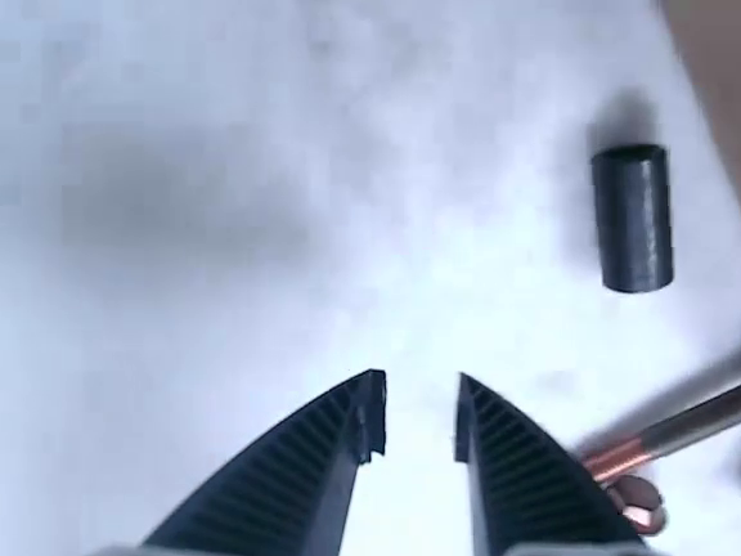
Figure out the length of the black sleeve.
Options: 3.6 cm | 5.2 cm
3.6 cm
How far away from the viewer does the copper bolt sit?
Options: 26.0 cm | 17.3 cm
17.3 cm
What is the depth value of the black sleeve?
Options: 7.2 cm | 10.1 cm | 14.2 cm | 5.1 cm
14.2 cm
